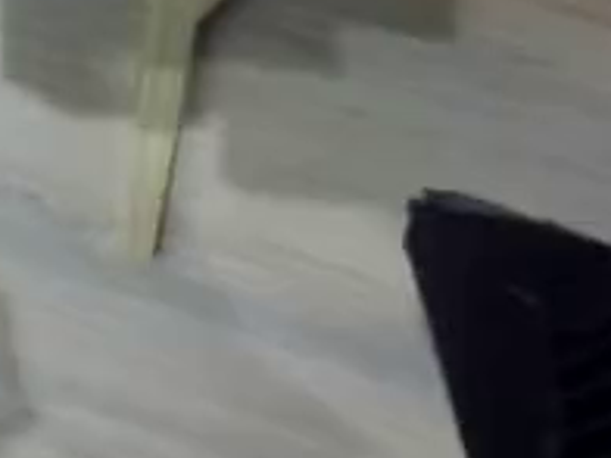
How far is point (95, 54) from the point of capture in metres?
0.286

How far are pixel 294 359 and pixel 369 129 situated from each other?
7.6cm

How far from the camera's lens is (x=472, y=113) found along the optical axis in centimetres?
28.3

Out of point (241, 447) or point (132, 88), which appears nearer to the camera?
point (132, 88)

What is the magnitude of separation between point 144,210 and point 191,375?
0.187 ft

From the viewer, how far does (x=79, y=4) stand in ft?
0.917

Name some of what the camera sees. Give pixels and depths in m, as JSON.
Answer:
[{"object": "fork", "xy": [176, 38], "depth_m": 0.278}]

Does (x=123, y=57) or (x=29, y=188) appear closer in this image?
(x=123, y=57)

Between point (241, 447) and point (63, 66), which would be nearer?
point (63, 66)

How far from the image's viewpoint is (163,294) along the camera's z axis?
0.322 meters

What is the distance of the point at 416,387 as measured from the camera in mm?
327

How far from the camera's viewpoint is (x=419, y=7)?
0.887 feet

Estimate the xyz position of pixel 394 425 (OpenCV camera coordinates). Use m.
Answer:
(0.024, 0.055, 0.335)

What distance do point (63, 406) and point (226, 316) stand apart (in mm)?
65

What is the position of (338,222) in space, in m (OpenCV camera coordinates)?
(0.008, -0.002, 0.303)

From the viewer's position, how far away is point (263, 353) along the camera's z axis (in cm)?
32.8

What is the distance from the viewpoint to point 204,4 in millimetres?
272

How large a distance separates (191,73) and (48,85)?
0.039m
